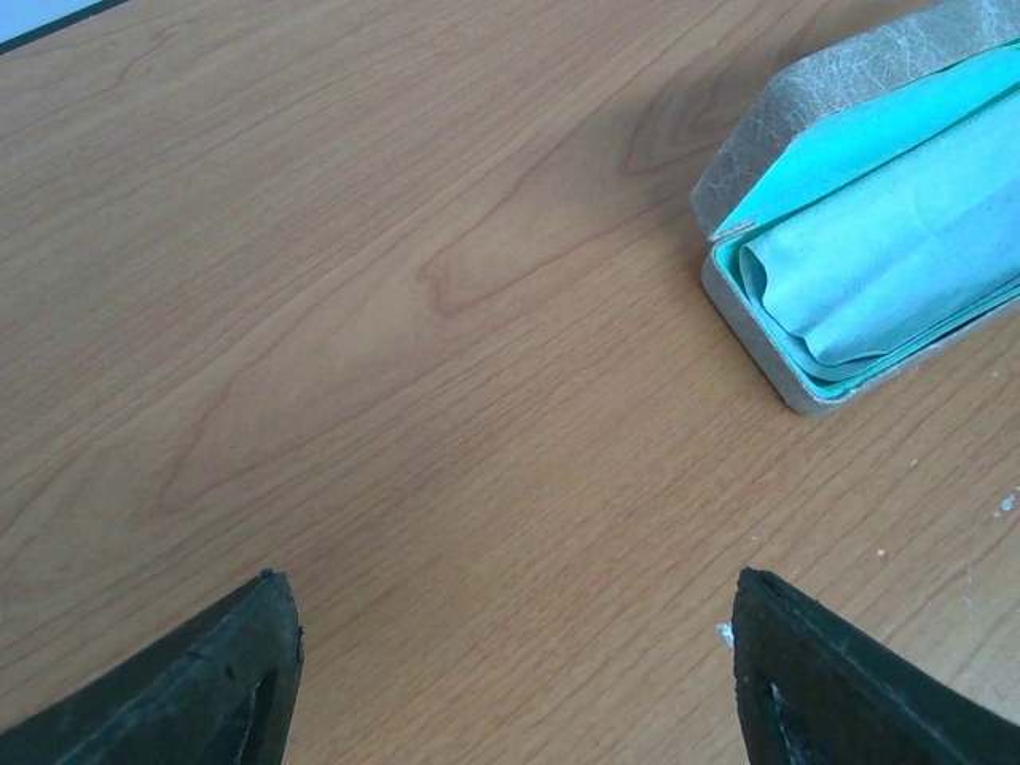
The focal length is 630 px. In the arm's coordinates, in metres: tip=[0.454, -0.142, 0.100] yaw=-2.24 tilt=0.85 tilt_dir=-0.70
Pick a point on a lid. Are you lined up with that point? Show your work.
Lid: pixel (855, 104)
Where the gripper would land if it went straight down: (504, 636)
Gap right in the image ≈ 0.082 m
Gap up in the image ≈ 0.115 m
Image right, in the arm's axes = (cos(yaw), sin(yaw)) = (cos(-2.24), sin(-2.24)) = (-0.620, -0.784)
Image up, in the arm's axes = (-sin(yaw), cos(yaw)) = (0.784, -0.620)
Move = gap right × image right + gap up × image up = 0.082 × (-0.620, -0.784) + 0.115 × (0.784, -0.620) = (0.039, -0.136) m
Goal = tip + move = (0.454, -0.142) + (0.039, -0.136) = (0.493, -0.278) m
Length of the move = √(0.039² + (-0.136)²) = 0.141 m
Lined up (within 0.02 m)? 0.141 ≥ 0.02, so no
